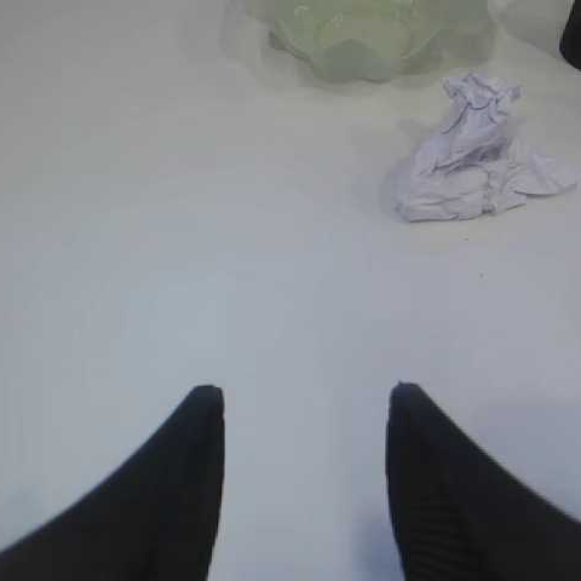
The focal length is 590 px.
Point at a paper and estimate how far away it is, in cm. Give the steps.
Position in the image: (472, 170)
Opposite edges: (449, 79), (492, 212)
Span in the image = √((492 - 449)² + (212 - 79)²) = 140 px
Physical span ≈ 10.2 cm
Distance = focal length × physical span / span in the image = 590 × 10.2 / 140 = 43.0 cm
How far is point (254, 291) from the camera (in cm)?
40.6
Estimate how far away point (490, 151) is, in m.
0.42
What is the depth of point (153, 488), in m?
0.08
